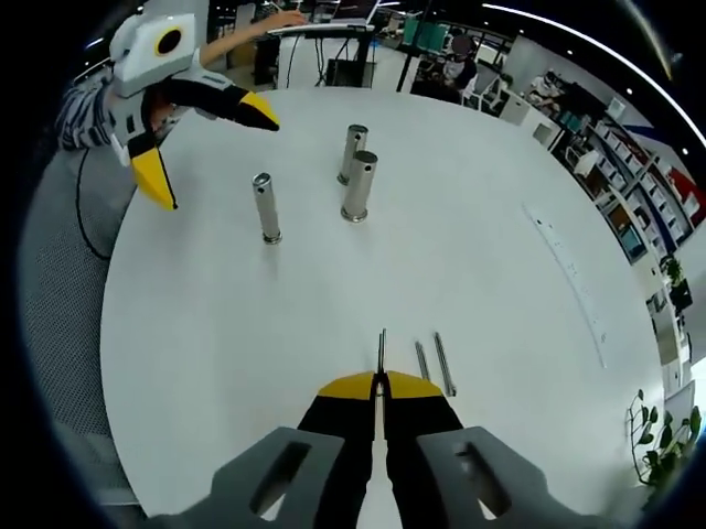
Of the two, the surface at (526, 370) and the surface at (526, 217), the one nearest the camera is the surface at (526, 370).
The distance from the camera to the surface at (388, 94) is 0.465 m.
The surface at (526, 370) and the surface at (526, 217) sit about 0.240 m from each other.
